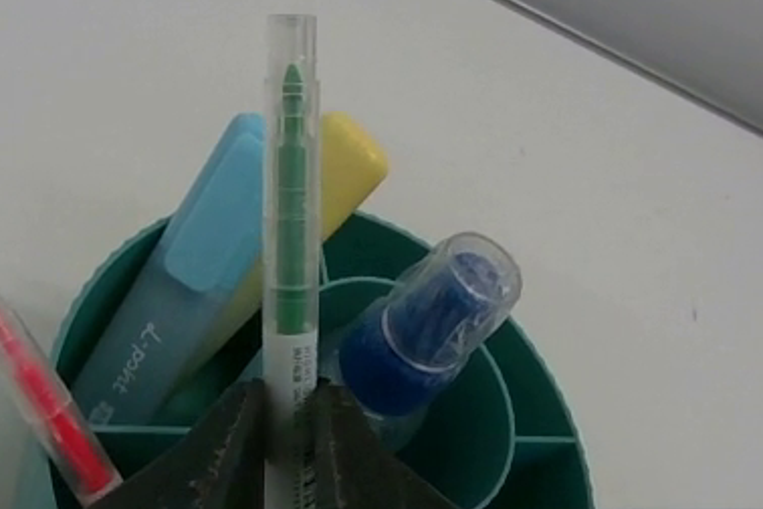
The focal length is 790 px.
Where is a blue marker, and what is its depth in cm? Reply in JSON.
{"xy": [208, 245], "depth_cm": 18.9}
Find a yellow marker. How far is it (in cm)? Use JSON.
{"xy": [352, 162], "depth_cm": 20.3}
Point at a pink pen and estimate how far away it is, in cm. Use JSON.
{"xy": [47, 406], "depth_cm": 15.5}
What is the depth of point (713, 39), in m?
0.615
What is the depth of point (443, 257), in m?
0.149
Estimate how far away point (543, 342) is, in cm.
38.1
